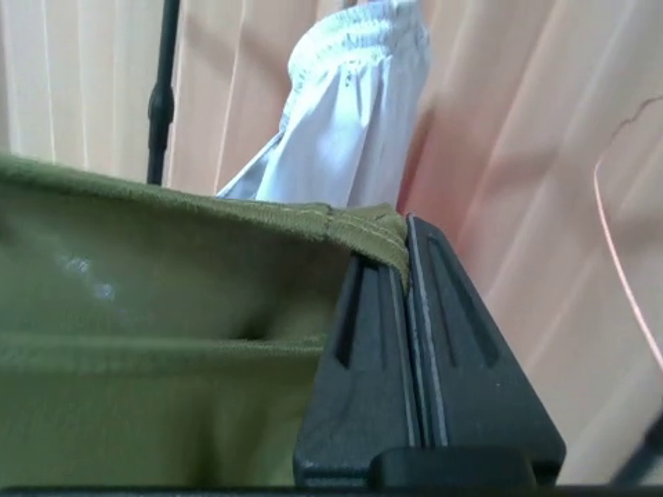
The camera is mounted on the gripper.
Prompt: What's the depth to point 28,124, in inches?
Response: ~44.4 in

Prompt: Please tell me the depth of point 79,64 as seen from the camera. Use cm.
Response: ~97.2 cm

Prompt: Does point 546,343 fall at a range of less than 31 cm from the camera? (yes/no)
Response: no

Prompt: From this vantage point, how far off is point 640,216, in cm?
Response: ~52.2 cm

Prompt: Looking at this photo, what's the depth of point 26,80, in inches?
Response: ~42.0 in

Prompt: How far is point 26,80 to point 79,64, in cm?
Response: ~19.0 cm

